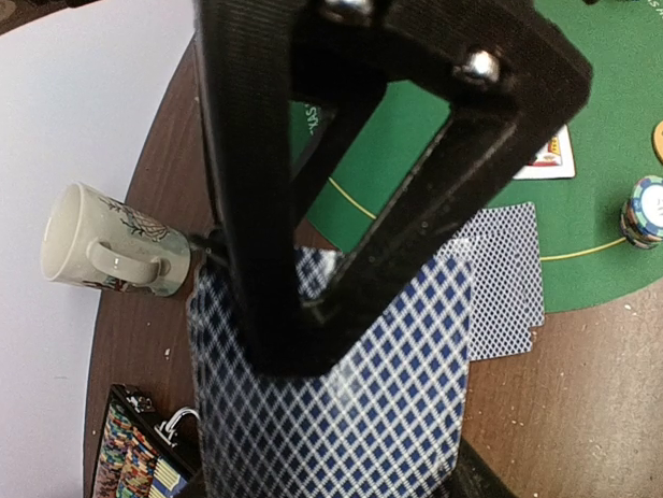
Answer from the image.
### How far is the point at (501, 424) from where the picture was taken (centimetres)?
20 cm

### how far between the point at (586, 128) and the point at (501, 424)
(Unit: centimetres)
23 cm

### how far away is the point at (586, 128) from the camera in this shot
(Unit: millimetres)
221 mm

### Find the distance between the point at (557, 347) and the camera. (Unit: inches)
8 in

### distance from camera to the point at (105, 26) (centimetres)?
39 cm

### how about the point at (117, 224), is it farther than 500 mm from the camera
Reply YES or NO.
NO

